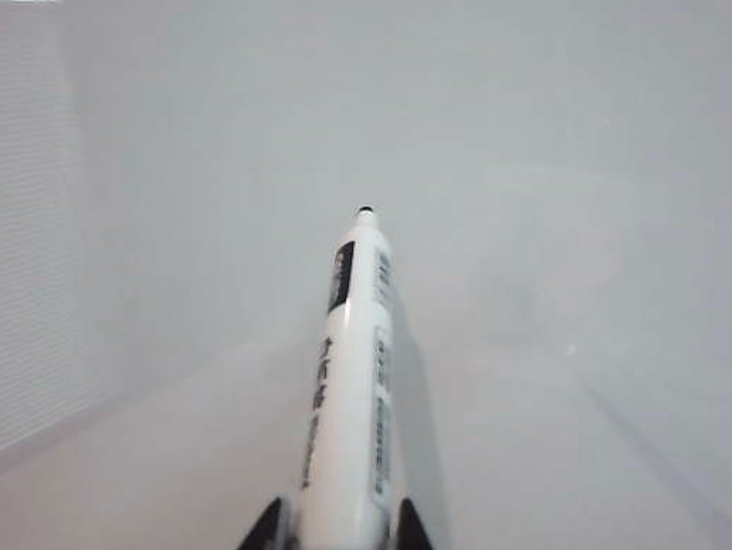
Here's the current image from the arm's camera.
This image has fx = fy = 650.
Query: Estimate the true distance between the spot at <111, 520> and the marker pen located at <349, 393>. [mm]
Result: 388 mm.
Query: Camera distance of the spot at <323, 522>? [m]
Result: 0.095 m.
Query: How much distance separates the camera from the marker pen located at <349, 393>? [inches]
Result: 4.6 in.
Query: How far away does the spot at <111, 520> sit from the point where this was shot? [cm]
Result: 44.0 cm.
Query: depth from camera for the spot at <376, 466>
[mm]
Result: 106 mm.
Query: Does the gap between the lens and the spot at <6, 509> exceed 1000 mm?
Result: No.
